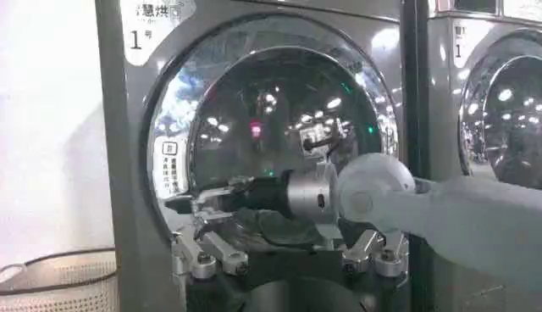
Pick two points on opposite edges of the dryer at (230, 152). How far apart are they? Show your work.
True size: about 63.8 cm
Edges: (110, 156), (404, 147)
Size in pixels = sqrt((404 - 110)^2 + (156 - 147)^2) = 294 px
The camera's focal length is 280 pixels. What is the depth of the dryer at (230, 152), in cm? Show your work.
Depth = focal length * true size / size in pixels = 280 * 63.8 / 294 = 60.8 cm
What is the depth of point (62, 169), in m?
1.142
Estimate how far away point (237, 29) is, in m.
0.526
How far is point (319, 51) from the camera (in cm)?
58.9
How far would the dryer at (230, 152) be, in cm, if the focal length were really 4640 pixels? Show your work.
Depth = focal length * true size / size in pixels = 4640 * 63.8 / 294 = 1006.9 cm
